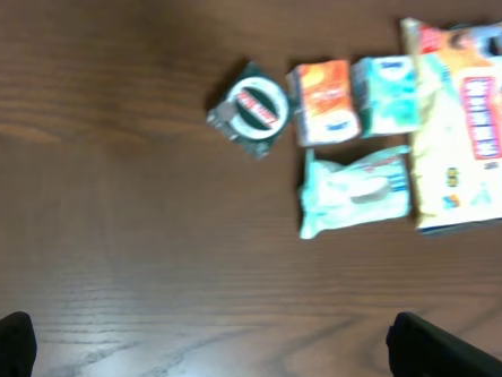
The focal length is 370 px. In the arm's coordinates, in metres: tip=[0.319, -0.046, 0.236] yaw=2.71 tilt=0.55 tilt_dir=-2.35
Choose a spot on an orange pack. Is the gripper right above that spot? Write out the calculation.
Orange pack: at (327, 120)
Going straight down, the gripper lands at: (151, 257)
Gap right in the image: about 0.154 m
Gap up in the image: about 0.125 m
Image right, in the arm's axes = (cos(yaw), sin(yaw)) = (cos(2.71), sin(2.71)) = (-0.908, 0.418)
Image up, in the arm's axes = (-sin(yaw), cos(yaw)) = (-0.418, -0.908)
Move = gap right * image right + gap up * image up = 0.154 * (-0.908, 0.418) + 0.125 * (-0.418, -0.908) = (-0.192, -0.049) m
Goal = tip + move = (0.319, -0.046) + (-0.192, -0.049) = (0.127, -0.095) m
Distance to move = sqrt((-0.192)^2 + (-0.049)^2) = 0.198 m
Lined up (within 0.02 m)? 0.198 >= 0.02, so no
